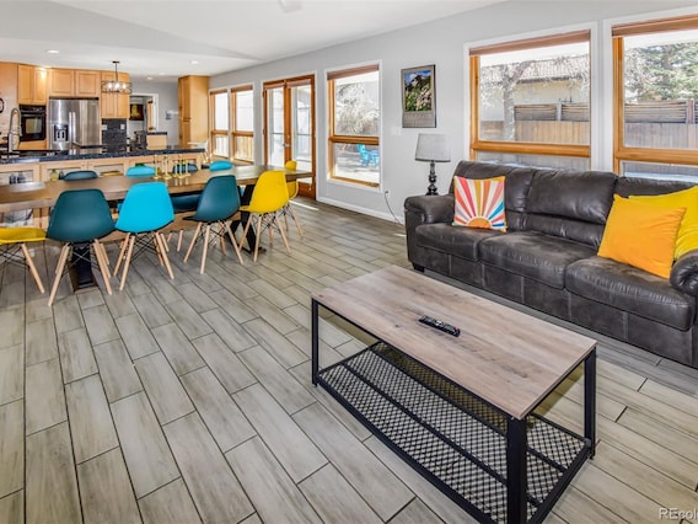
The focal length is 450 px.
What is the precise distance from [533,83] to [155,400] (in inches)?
169

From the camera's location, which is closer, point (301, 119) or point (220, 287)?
point (220, 287)

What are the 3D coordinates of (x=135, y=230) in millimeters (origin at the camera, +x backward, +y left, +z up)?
(-3620, 1727, 254)

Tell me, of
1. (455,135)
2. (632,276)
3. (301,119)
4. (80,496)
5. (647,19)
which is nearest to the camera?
(80,496)

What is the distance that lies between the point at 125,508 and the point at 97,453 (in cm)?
37

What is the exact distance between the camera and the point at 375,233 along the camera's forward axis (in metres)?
5.55

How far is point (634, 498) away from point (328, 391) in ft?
4.25

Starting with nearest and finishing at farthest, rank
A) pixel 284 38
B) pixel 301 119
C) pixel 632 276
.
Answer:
pixel 632 276
pixel 284 38
pixel 301 119

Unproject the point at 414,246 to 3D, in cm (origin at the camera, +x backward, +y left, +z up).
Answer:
(-395, -58, 14)

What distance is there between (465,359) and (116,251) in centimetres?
418

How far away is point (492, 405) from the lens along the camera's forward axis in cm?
142

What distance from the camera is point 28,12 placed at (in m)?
5.43

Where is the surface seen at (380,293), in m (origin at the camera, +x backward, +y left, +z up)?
(-2.33, -0.16, -0.16)

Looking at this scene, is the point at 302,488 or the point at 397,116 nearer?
the point at 302,488

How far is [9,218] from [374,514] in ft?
18.4

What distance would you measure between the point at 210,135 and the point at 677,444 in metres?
10.7

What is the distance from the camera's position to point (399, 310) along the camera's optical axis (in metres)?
2.12

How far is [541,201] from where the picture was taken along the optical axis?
3.61 m

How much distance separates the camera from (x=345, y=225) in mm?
5922

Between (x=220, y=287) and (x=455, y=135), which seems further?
(x=455, y=135)

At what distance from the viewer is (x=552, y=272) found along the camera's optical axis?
9.48ft

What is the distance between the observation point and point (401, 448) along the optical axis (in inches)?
72.3

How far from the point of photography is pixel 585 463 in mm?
1759
